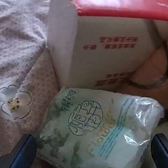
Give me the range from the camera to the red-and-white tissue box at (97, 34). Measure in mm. Around 106 millimetres.
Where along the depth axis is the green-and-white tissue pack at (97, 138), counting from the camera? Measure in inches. The camera is 3.9 inches from the green-and-white tissue pack at (97, 138).
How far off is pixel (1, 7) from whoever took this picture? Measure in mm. Around 188 millimetres.
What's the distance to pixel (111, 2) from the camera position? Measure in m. Pixel (111, 2) sits about 0.108 metres away.
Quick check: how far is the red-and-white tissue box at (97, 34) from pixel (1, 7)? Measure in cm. My estimate is 14.8 centimetres.
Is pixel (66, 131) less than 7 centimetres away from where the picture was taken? no
